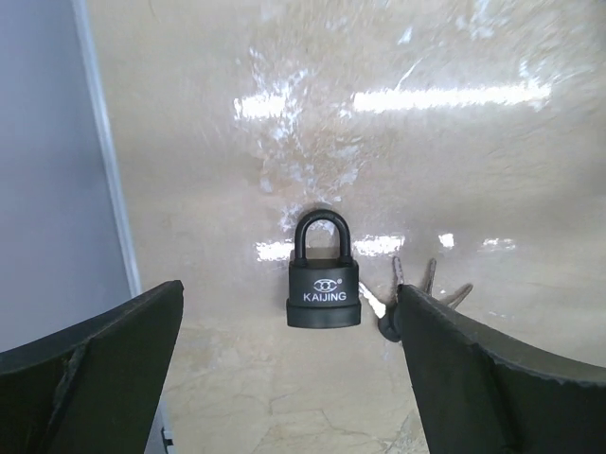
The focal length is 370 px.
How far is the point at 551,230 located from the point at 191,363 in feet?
1.036

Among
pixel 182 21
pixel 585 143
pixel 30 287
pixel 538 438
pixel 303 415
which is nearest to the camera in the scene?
pixel 538 438

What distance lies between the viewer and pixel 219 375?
31.9cm

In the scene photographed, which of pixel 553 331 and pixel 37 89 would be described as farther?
pixel 553 331

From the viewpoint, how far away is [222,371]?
12.53 inches

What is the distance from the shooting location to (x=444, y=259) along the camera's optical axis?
0.966ft

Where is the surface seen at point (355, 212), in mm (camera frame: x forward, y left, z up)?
(284, -36, 14)

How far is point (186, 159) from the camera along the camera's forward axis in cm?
27.2

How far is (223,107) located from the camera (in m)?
0.263

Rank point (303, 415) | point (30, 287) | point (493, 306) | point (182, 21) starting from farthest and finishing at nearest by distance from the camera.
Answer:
point (303, 415) → point (493, 306) → point (182, 21) → point (30, 287)

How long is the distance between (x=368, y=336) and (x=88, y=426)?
25.3 cm

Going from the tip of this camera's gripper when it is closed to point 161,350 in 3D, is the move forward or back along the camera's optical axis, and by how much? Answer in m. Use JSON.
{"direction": "back", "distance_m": 0.024}

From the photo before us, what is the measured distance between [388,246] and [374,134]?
3.41 inches

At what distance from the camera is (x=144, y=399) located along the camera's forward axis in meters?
0.112

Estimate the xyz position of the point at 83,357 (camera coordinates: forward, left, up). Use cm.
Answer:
(8.1, 5.0, -2.9)

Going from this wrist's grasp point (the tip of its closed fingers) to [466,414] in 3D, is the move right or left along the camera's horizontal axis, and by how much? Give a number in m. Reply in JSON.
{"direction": "right", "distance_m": 0.045}

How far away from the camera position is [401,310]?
5.61 inches

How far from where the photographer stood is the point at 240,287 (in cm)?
29.9

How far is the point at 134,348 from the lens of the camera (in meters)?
0.105

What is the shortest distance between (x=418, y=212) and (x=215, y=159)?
158mm

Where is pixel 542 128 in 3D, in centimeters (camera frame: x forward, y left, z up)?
(26.9, -17.2, 7.5)

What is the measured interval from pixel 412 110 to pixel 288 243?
0.135 metres

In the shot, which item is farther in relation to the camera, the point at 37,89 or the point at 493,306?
the point at 493,306

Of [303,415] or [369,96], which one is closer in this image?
[369,96]

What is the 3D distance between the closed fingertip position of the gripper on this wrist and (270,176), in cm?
14.5

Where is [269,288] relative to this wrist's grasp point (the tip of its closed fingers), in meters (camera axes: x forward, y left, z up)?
(0.151, 0.024, -0.023)

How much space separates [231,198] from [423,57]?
0.561 feet
